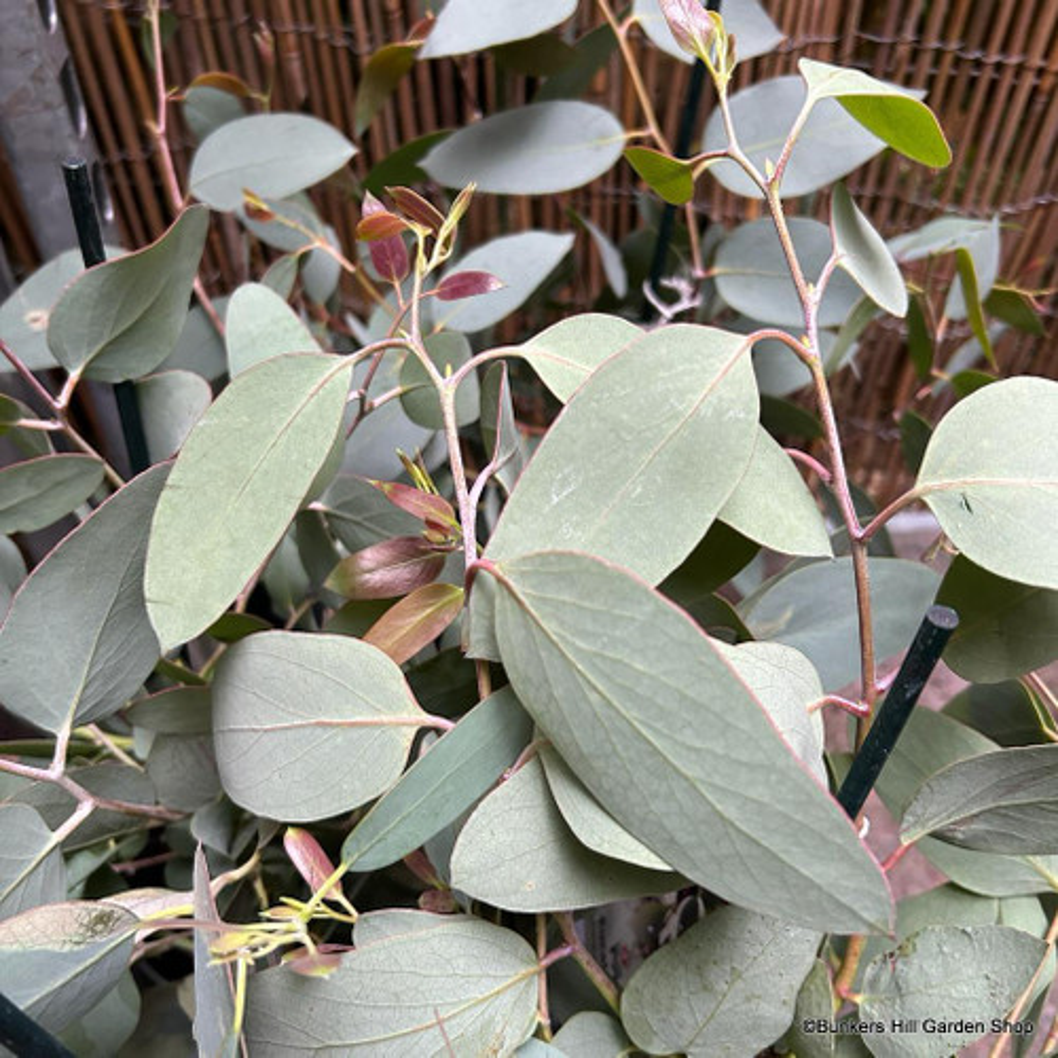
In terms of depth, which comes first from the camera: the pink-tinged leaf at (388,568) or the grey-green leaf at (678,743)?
the grey-green leaf

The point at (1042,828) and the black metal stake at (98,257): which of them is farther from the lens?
the black metal stake at (98,257)

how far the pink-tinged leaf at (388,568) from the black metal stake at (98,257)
12.1 centimeters

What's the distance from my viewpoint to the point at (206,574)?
33.8 centimeters

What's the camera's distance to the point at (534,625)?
32.9 centimeters

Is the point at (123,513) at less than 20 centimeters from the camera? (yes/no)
no

